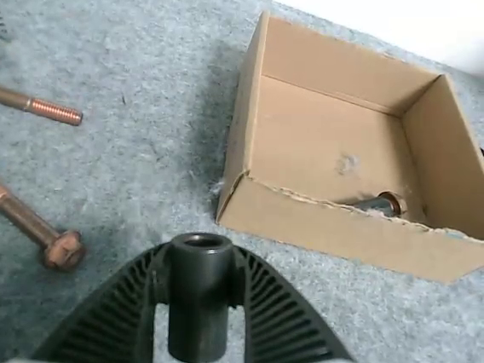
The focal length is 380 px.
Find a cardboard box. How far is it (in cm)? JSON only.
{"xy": [340, 241], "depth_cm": 21.2}
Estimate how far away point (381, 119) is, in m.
0.322
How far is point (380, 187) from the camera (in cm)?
27.2
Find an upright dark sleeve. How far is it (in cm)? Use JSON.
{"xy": [198, 299], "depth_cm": 10.6}
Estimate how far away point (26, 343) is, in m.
0.159
